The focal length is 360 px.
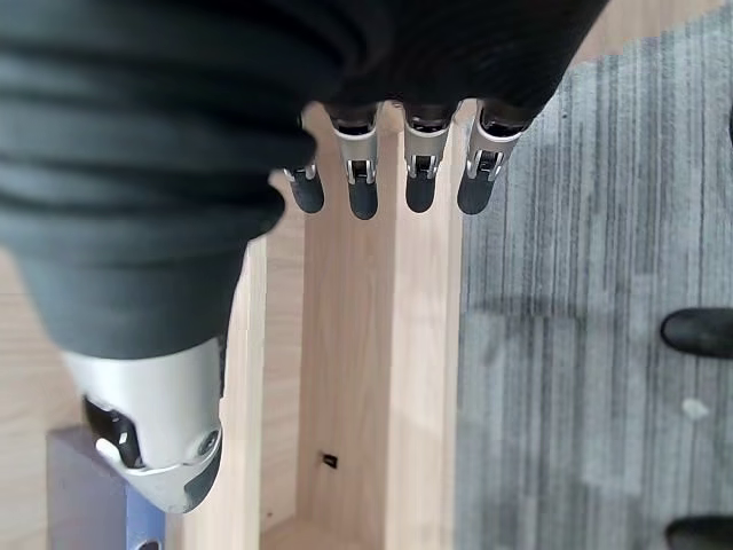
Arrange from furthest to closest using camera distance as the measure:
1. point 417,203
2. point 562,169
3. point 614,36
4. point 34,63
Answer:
point 562,169 > point 614,36 > point 417,203 > point 34,63

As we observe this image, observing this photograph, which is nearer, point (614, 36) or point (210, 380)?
point (210, 380)

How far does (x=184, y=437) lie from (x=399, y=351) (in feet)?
2.006

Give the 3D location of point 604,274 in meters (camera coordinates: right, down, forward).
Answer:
(0.392, -0.025, 0.558)

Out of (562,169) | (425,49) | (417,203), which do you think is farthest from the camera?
(562,169)

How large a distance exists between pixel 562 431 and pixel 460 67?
2.156 ft

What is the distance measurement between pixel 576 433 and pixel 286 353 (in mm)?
524

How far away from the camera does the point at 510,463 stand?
0.621 meters

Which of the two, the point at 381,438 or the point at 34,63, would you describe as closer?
the point at 34,63

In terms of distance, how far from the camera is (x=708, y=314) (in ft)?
1.587

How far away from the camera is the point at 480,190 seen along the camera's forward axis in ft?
0.525

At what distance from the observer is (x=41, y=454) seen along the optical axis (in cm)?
46.5

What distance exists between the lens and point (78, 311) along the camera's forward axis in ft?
0.179

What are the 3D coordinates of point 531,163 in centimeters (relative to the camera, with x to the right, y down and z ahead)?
(31.4, -21.7, 62.3)

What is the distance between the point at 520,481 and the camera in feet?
2.006

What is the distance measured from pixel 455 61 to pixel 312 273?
0.717 meters

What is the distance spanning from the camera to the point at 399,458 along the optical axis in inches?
25.78

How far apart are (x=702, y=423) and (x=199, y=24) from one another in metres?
0.697

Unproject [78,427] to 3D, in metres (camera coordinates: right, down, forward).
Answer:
(-0.359, 0.183, 0.489)

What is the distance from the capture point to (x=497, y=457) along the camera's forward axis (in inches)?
24.91

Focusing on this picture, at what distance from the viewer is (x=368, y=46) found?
0.062 m

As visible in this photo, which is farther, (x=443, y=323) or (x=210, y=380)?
(x=443, y=323)

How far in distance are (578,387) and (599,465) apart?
0.116m
